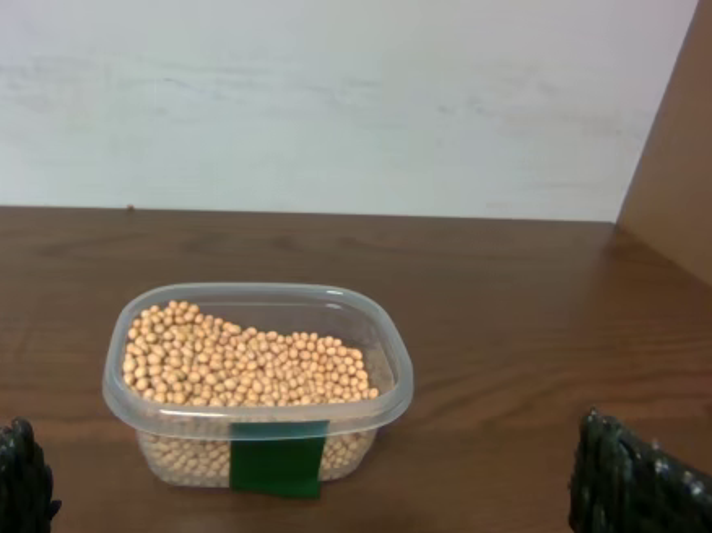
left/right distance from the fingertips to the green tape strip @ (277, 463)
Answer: Approximately 1.2 centimetres to the left.
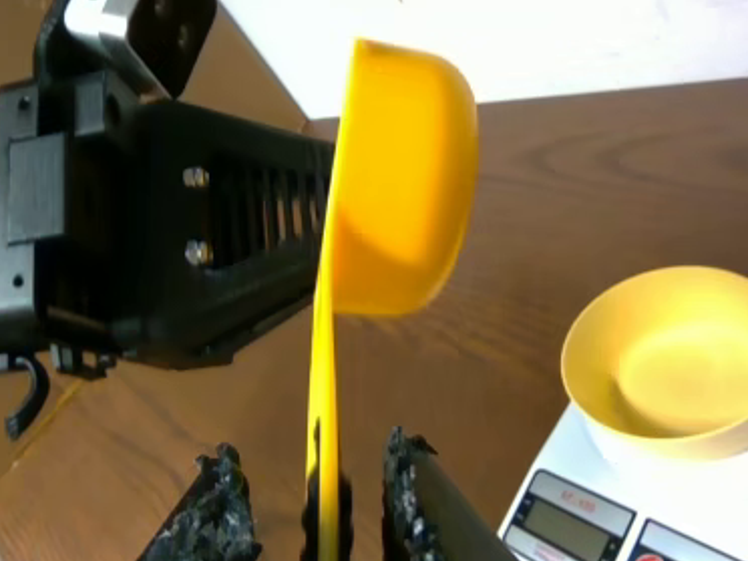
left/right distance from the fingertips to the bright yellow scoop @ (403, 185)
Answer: Approximately 2.0 centimetres to the right.
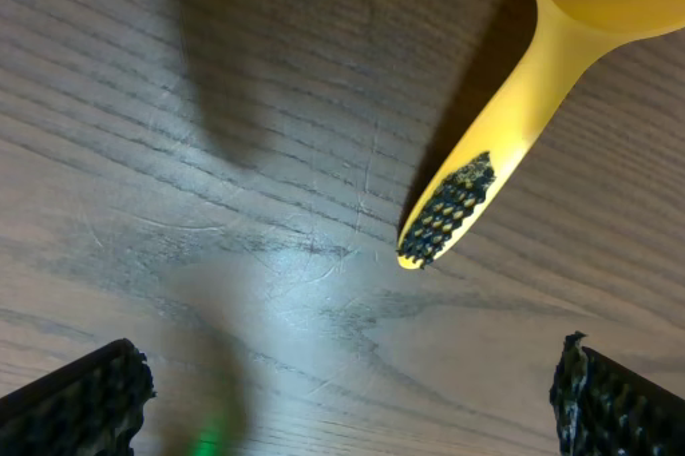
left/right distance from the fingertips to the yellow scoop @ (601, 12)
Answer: Approximately 5.8 centimetres to the right.
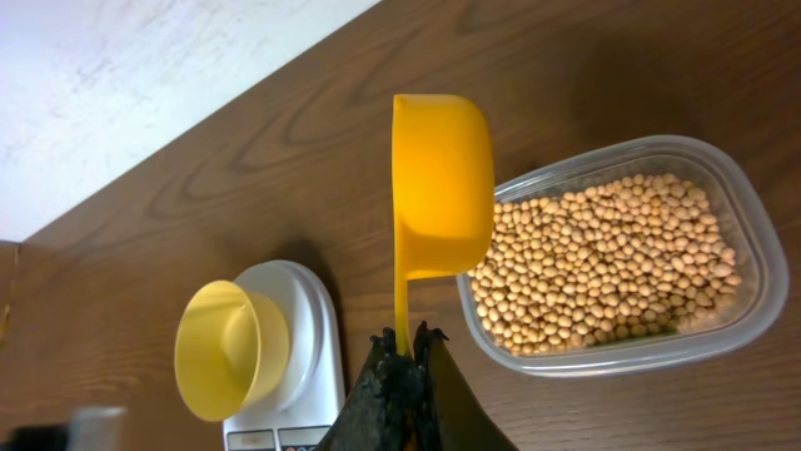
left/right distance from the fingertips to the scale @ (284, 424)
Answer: Approximately 10.5 centimetres to the left.
